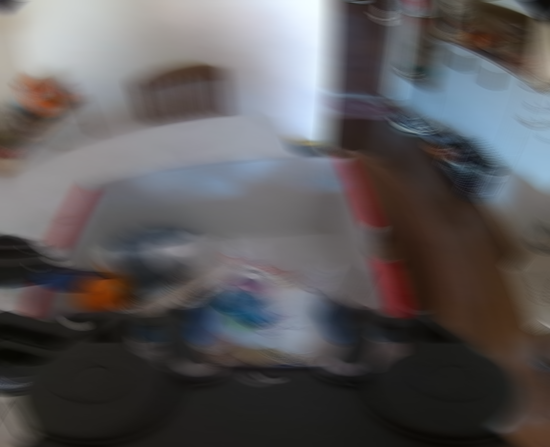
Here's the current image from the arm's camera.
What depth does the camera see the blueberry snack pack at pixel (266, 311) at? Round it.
5 inches
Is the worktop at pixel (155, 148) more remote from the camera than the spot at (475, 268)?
no
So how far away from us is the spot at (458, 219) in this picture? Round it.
52 inches
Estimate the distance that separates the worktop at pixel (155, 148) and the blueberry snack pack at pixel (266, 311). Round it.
19 inches
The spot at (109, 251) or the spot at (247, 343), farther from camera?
the spot at (109, 251)
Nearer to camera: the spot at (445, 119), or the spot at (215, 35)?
the spot at (215, 35)
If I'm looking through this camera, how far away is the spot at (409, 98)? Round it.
84 inches
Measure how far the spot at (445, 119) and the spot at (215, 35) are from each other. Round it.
76 inches
